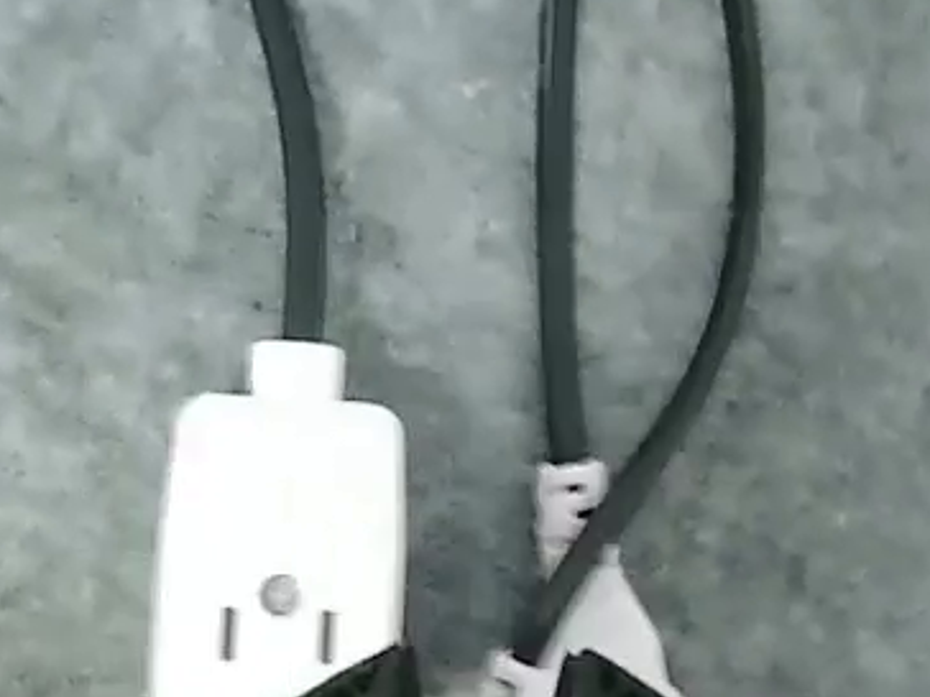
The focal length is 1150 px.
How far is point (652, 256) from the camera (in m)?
0.174
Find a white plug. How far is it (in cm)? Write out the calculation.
Pixel: (282, 522)
Opposite edges: (156, 557), (401, 572)
Size in the image = √((401 - 156)² + (572 - 557)²) = 245 px
Physical size ≈ 3.0 cm
Depth = focal length × physical size / size in the image = 1150 × 3.0 / 245 = 14.1 cm
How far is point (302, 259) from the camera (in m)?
0.159
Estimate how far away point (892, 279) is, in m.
0.181
